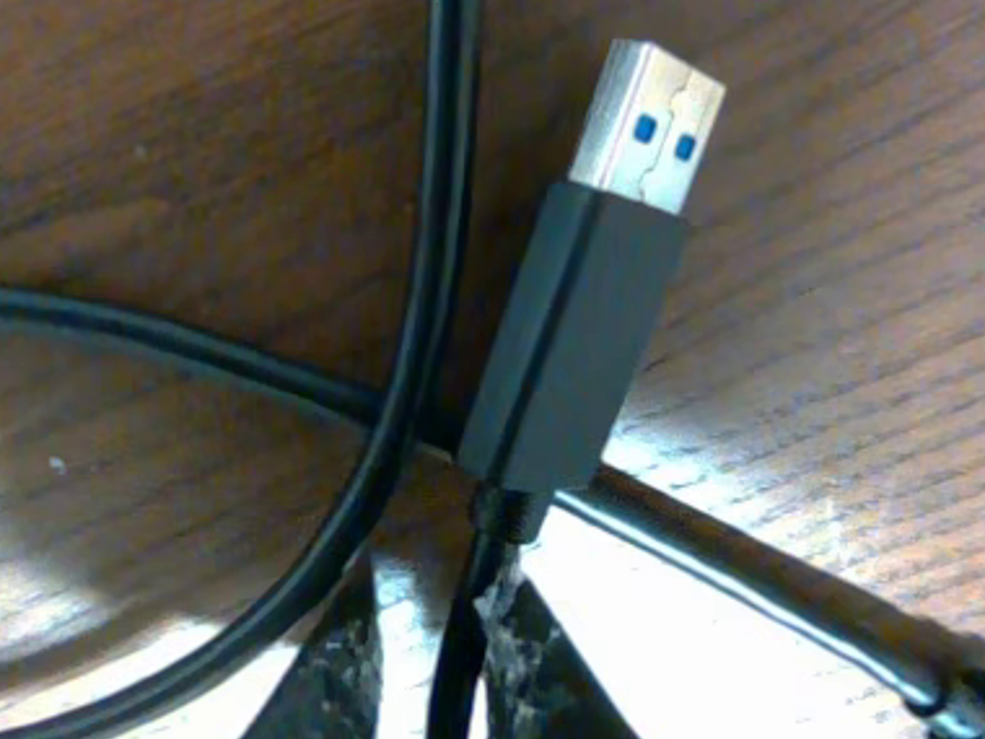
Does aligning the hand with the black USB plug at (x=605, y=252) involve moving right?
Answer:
yes
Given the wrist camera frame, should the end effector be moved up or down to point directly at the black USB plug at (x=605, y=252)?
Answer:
Move up in the image.
